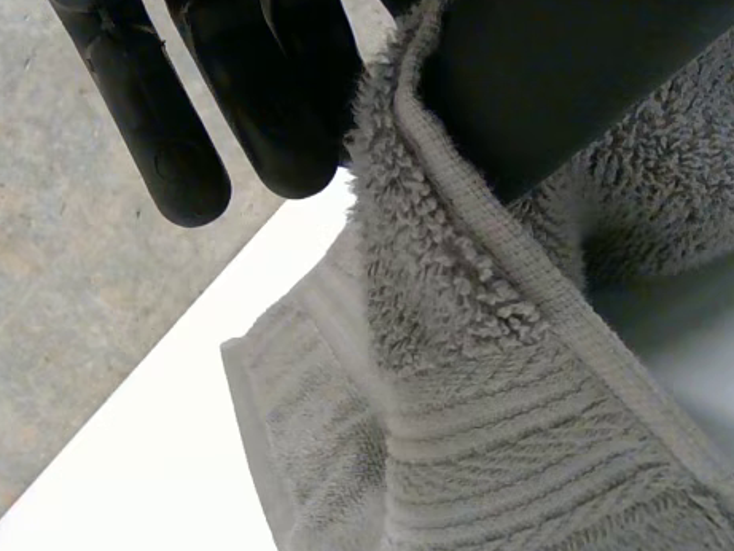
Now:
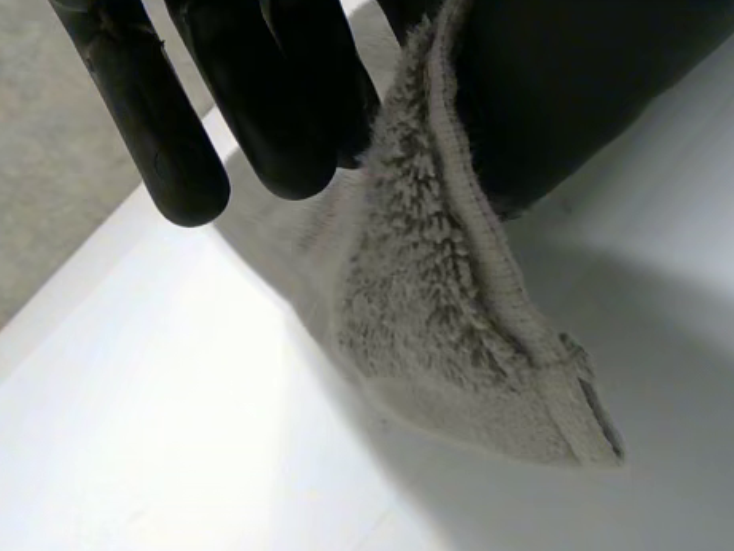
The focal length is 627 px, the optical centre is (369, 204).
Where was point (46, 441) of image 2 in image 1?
out of view
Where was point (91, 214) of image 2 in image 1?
[115, 367]
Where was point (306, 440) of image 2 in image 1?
out of view
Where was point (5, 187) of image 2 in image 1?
[28, 344]
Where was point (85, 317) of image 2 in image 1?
[108, 494]
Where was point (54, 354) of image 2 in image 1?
[74, 540]
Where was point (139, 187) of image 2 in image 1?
[165, 336]
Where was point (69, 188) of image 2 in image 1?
[93, 342]
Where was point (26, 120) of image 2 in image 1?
[51, 274]
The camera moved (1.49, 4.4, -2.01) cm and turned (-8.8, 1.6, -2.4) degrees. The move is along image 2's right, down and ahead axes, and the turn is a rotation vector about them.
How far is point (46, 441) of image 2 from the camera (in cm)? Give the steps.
Same point in image 1: out of view, so can't triangulate
Depth ≈ 40.0 cm
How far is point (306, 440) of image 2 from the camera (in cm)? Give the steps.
Same point in image 1: out of view, so can't triangulate
Depth ≈ 25.3 cm
